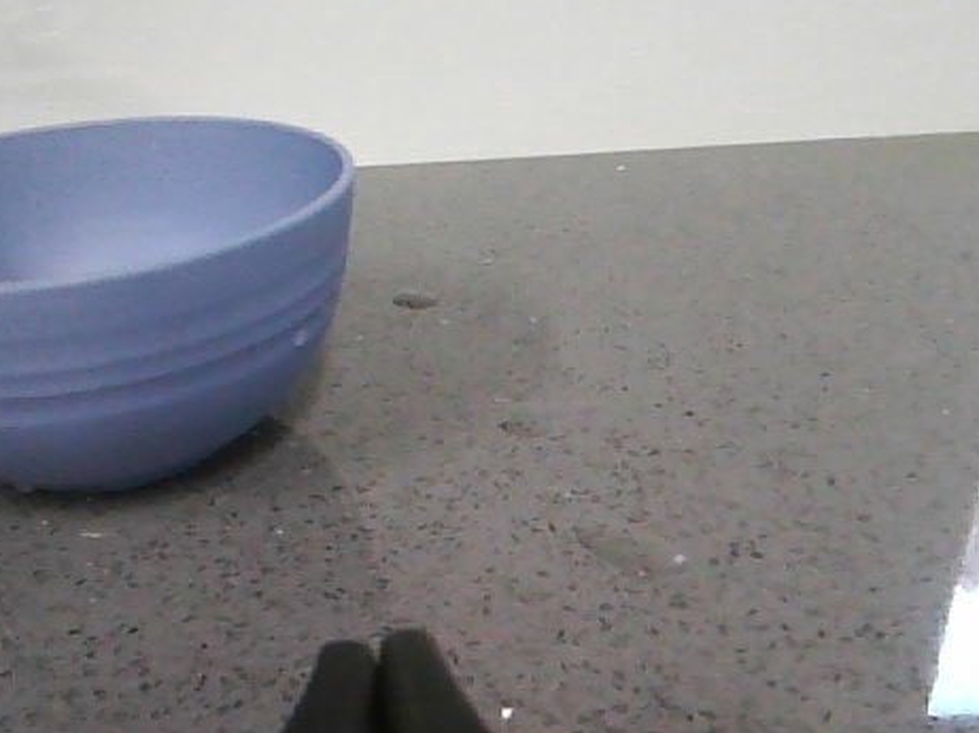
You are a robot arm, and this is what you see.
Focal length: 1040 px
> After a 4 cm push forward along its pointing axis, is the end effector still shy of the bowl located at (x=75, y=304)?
yes
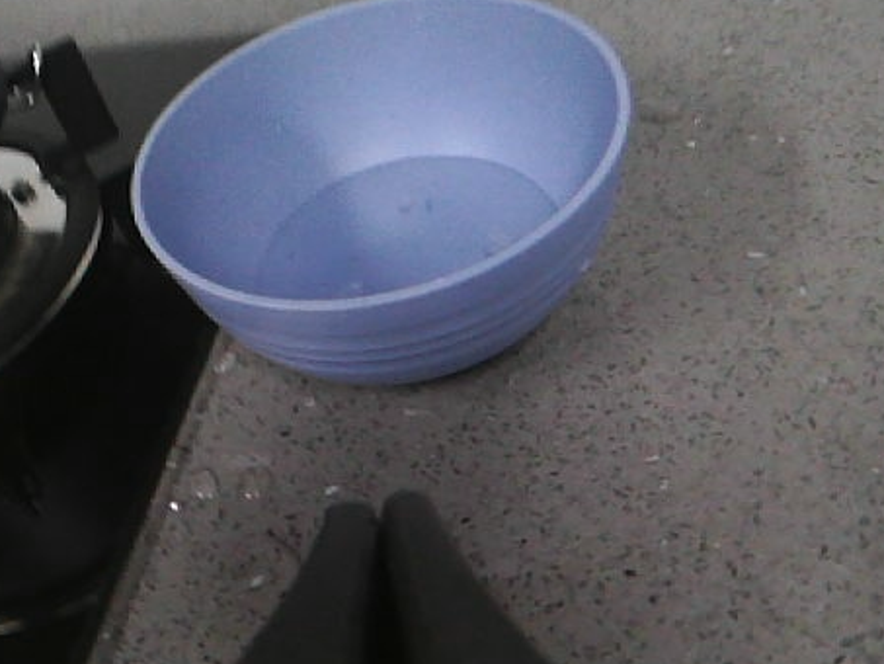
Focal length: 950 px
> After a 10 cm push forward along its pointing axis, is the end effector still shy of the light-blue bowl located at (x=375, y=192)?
yes
